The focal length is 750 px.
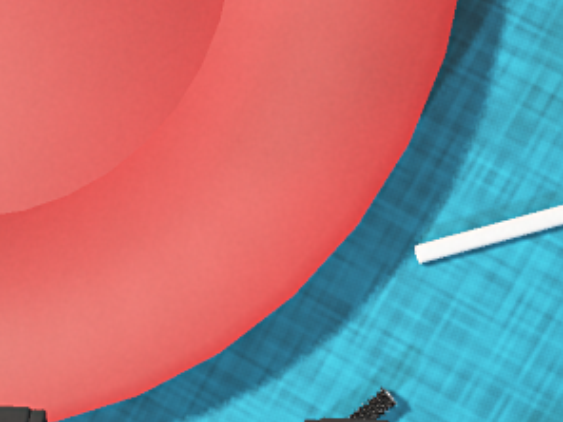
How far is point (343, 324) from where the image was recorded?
0.149m

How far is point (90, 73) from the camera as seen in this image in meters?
0.147

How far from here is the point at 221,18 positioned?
0.150 meters

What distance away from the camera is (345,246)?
0.494 feet

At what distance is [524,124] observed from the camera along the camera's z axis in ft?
0.508

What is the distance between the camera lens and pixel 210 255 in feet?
0.445

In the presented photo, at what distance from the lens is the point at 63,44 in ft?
0.484

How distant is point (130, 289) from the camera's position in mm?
135
